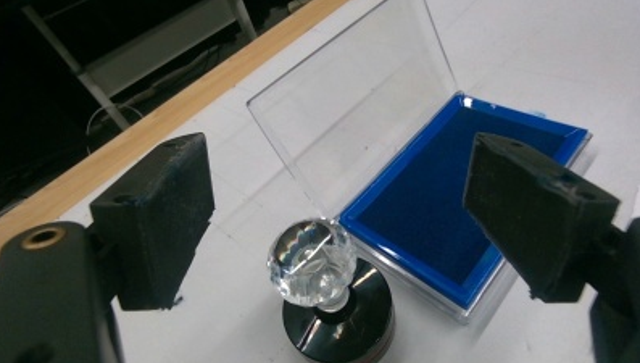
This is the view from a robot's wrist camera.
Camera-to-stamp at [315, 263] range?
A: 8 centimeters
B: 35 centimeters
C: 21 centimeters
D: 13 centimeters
D
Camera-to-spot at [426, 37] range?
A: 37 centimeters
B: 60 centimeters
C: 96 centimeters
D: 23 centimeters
D
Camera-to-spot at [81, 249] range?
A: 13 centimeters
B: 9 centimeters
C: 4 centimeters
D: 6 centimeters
D
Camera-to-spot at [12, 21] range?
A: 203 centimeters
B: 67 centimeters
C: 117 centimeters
C
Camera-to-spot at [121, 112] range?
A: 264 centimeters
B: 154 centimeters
B
